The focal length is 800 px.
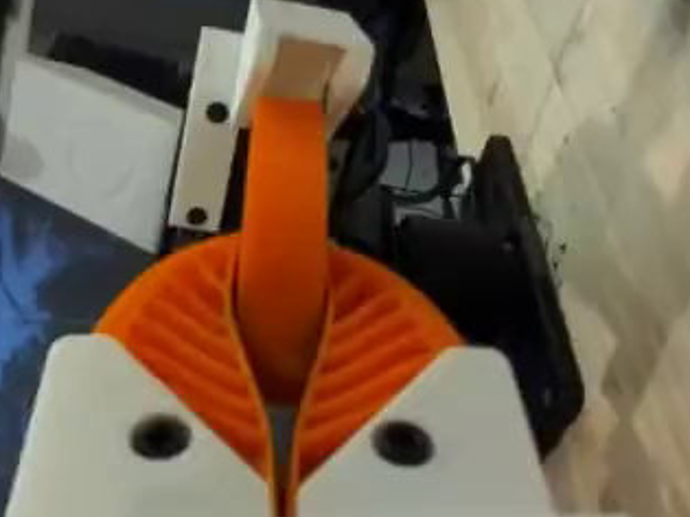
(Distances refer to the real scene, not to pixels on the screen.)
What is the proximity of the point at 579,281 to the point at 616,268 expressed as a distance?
0.102 feet

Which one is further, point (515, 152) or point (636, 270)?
point (515, 152)

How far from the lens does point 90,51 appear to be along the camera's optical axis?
1.166ft

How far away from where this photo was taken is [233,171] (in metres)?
0.285

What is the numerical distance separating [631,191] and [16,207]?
240.1 centimetres

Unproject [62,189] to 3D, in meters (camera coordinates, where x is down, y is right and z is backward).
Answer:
(-0.029, -0.119, -0.326)

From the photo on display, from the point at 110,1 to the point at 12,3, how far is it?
8.648 feet

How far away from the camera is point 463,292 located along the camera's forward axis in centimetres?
43.8

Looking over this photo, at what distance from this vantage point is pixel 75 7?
8.959 feet

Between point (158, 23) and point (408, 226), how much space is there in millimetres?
2587

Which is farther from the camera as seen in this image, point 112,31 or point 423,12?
point 112,31

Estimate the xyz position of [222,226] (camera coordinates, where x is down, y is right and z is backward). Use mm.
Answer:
(-12, -45, -292)

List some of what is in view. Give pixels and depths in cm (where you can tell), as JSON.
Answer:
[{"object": "wedge", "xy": [281, 239]}, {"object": "holder", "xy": [292, 53], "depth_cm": 21.8}]

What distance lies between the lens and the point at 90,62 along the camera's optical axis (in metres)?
0.351

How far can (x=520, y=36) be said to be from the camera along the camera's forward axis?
0.518 metres

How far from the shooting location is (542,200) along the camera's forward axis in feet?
1.491

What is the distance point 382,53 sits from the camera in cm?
91.5
